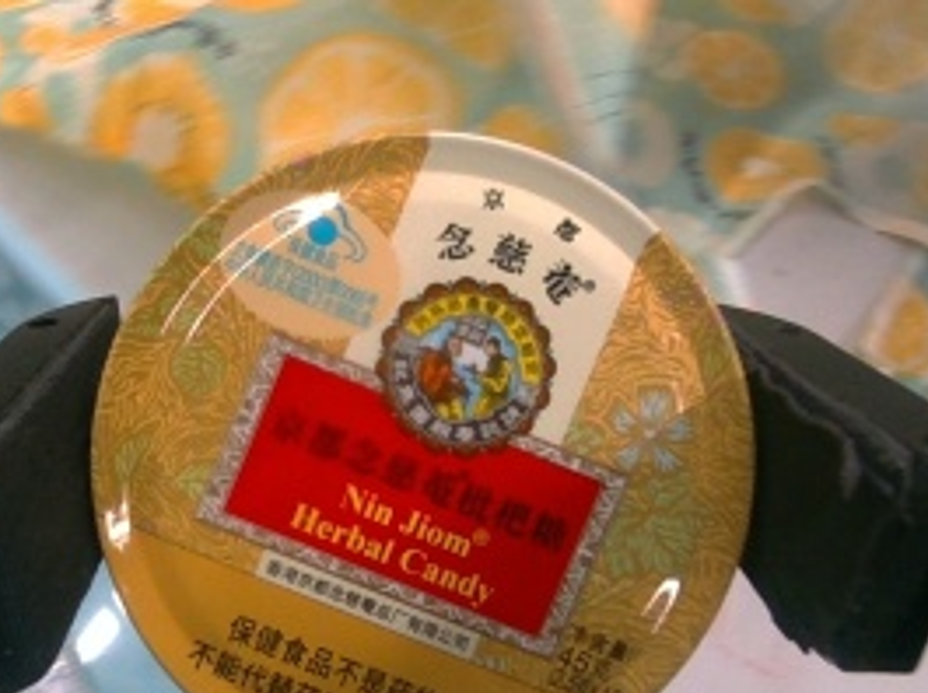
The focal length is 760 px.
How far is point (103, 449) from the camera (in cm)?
7.4
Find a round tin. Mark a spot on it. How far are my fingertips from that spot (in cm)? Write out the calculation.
Where the fingertips would meet: pixel (386, 387), depth ≈ 10.8 cm
Round tin: pixel (421, 460), depth ≈ 7.4 cm
Ahead = object depth − fingertip depth = 7.4 − 10.8 = -3.4 cm
Right of the fingertips ≈ 0.2 cm
Down from the fingertips ≈ 0.9 cm
Distance = √(ahead² + right² + down²) = √((-3.4)² + 0.2² + 0.9²) = 3.5 cm
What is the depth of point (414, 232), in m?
0.072
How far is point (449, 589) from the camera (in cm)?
7.5
